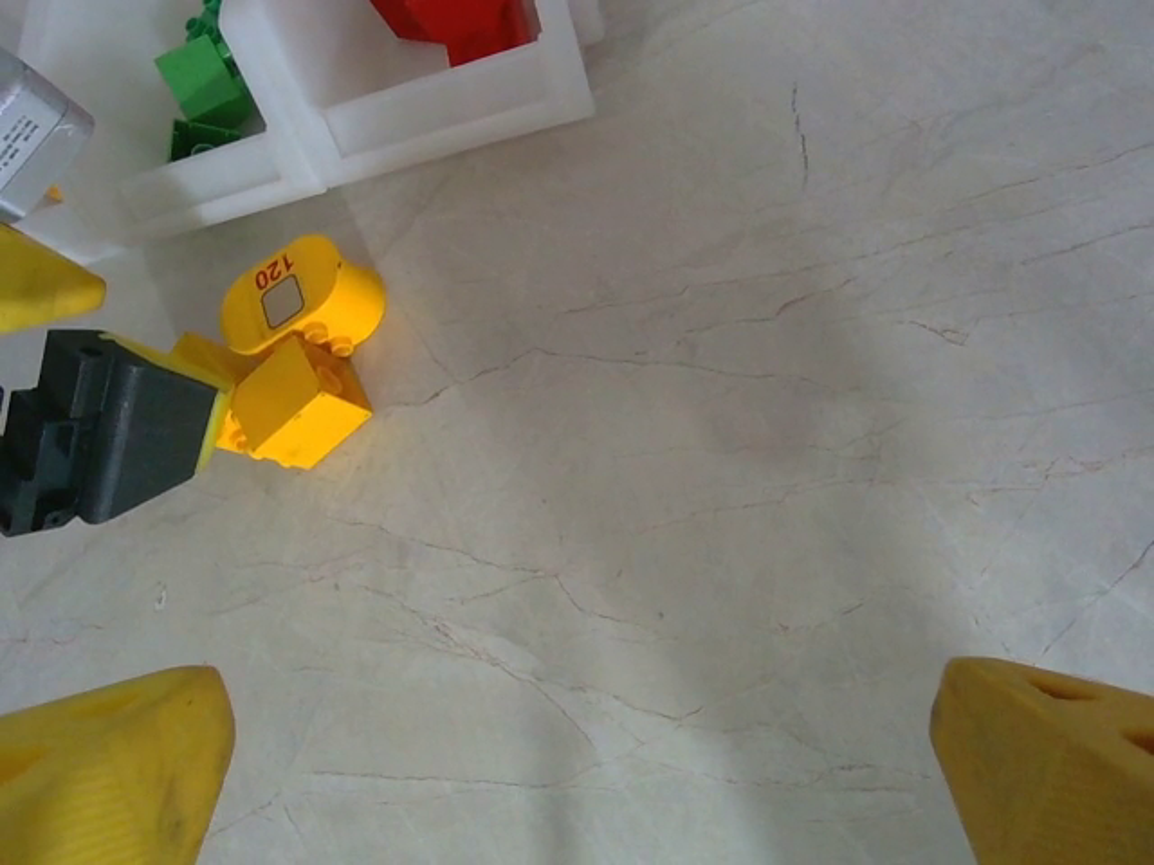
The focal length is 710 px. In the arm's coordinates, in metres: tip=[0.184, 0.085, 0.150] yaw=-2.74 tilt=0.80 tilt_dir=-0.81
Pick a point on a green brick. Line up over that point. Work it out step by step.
Green brick: at (213, 98)
Going straight down, the gripper lands at: (733, 664)
Gap right in the picture ≈ -0.224 m
Gap up in the picture ≈ 0.258 m
Picture right, in the arm's axes = (cos(yaw), sin(yaw)) = (cos(-2.74), sin(-2.74)) = (-0.920, -0.391)
Picture up, in the arm's axes = (-sin(yaw), cos(yaw)) = (0.391, -0.920)
Move = gap right × picture right + gap up × picture up = -0.224 × (-0.920, -0.391) + 0.258 × (0.391, -0.920) = (0.307, -0.150) m
New position = tip + move = (0.184, 0.085) + (0.307, -0.150) = (0.491, -0.065) m
Distance to move = √(0.307² + (-0.150)²) = 0.342 m
Lined up to begin with (within 0.02 m)? 0.342 ≥ 0.02, so no
